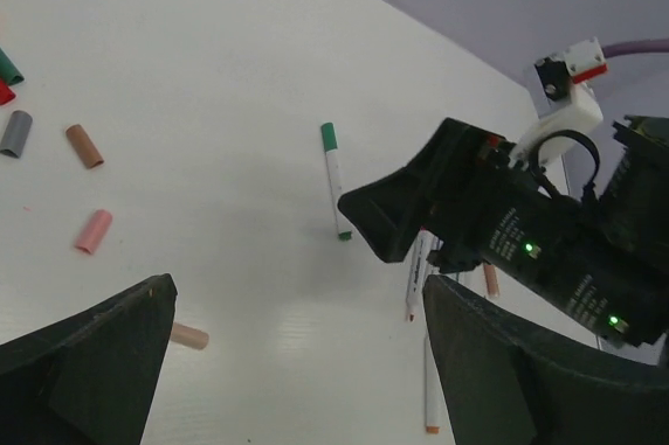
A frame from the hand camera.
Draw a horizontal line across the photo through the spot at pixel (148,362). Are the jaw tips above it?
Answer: Yes.
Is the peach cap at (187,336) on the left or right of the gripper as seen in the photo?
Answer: Left.
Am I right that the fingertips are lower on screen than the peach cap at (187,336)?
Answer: No.
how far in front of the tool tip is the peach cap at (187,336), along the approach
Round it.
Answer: Around 7 cm.
